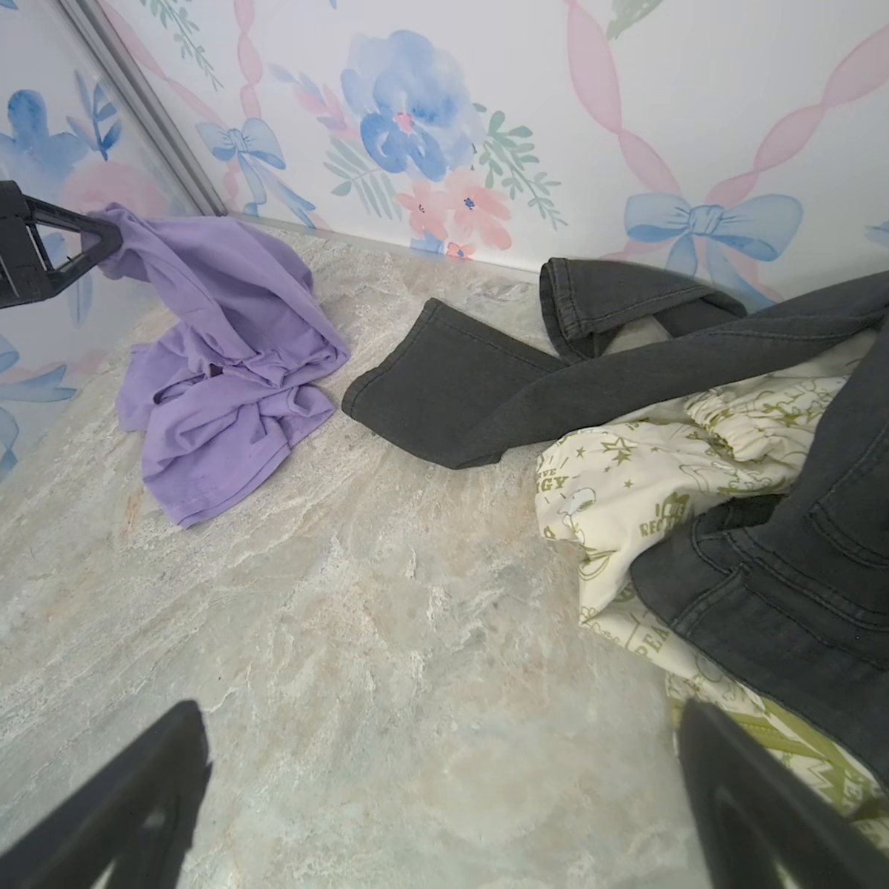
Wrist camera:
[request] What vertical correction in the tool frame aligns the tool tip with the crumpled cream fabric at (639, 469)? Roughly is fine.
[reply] down by 8 centimeters
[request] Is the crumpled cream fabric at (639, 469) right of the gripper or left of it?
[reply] right
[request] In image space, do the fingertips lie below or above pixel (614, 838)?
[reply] above
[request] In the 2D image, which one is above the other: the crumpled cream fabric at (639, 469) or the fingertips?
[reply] the crumpled cream fabric at (639, 469)
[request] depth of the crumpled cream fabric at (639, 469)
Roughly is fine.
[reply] 35 centimeters
